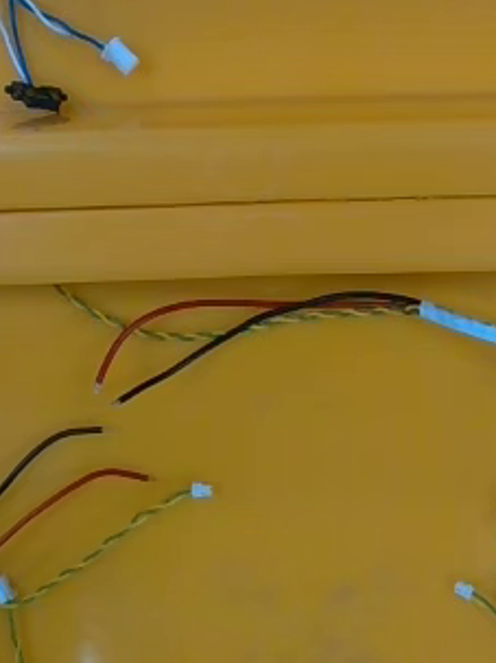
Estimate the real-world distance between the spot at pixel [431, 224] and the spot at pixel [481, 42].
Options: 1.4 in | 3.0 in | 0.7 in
3.0 in
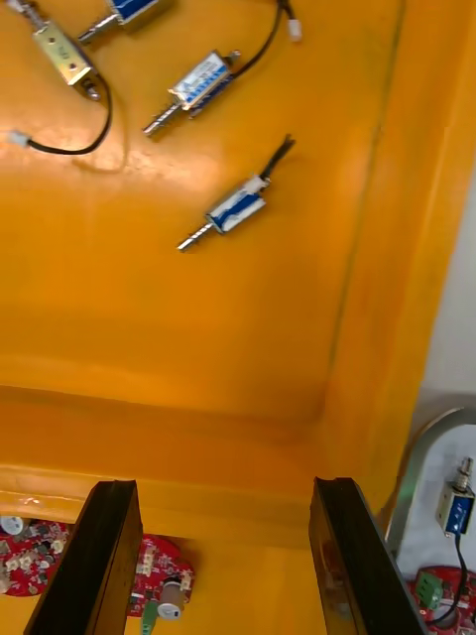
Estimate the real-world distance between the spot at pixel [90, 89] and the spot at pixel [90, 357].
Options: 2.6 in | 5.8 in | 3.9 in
5.8 in
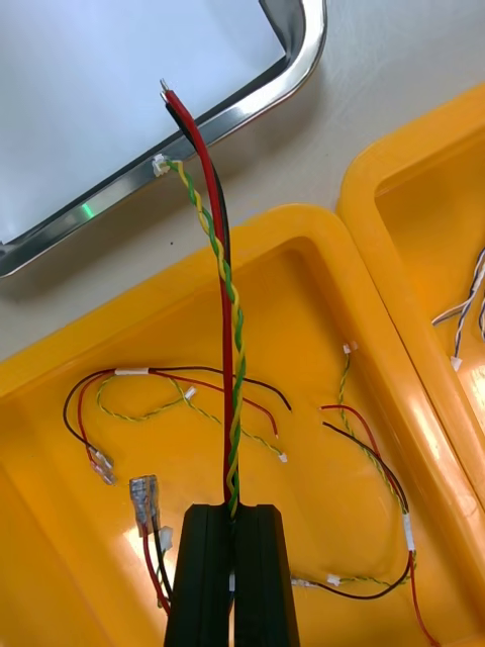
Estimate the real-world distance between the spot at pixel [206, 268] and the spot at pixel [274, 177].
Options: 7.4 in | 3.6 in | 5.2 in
3.6 in
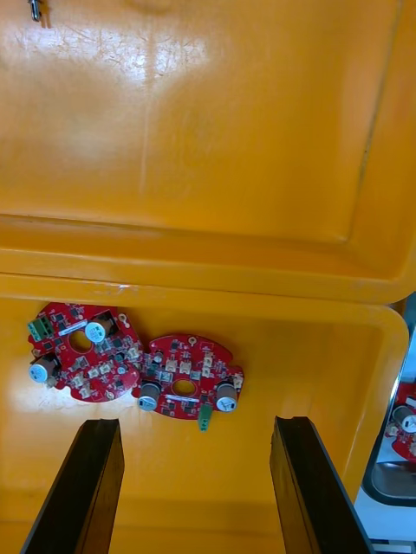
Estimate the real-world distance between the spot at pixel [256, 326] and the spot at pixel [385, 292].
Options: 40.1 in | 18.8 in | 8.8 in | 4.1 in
4.1 in
